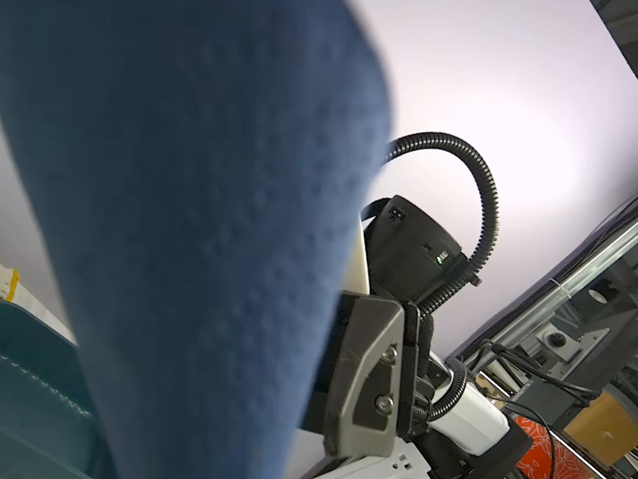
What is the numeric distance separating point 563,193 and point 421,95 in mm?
306

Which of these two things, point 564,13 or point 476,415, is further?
point 564,13

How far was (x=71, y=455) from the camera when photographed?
422 mm

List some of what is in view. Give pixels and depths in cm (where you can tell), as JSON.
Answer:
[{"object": "blue band", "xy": [189, 201]}, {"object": "dark teal tray", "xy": [14, 393], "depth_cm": 40.3}]

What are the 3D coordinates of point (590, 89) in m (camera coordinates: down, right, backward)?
(-0.232, 0.428, -0.778)

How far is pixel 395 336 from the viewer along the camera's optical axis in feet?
0.65

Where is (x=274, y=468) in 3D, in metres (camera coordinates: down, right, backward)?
(0.039, -0.009, -0.072)

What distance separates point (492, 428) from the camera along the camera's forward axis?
0.43 metres

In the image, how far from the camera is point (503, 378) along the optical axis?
2.725ft

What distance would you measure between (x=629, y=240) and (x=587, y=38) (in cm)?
33.2

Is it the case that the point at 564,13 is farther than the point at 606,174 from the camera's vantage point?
No

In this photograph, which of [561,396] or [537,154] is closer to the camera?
[561,396]

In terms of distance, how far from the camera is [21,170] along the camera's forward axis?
5.4 cm

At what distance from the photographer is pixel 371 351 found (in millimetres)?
180

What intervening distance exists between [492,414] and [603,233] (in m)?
0.55

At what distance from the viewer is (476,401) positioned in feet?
1.35

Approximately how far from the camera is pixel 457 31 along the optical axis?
0.70 metres

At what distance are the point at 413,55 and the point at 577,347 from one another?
554 mm
